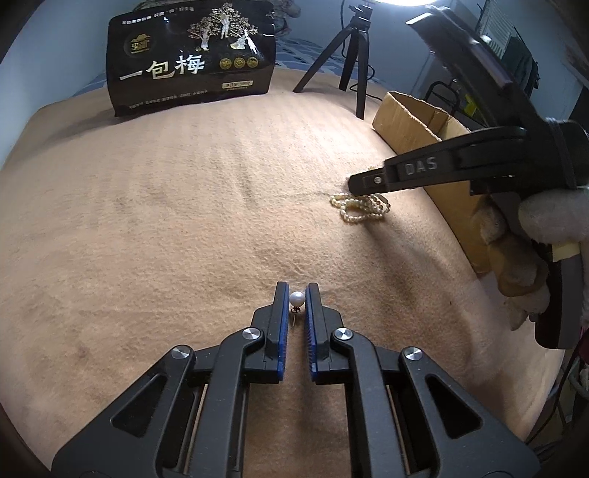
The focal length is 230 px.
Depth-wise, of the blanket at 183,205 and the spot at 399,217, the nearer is the blanket at 183,205.
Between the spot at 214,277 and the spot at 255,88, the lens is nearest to the spot at 214,277.
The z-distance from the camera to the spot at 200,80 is 22.4 cm.
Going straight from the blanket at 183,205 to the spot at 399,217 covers 18.0 cm.
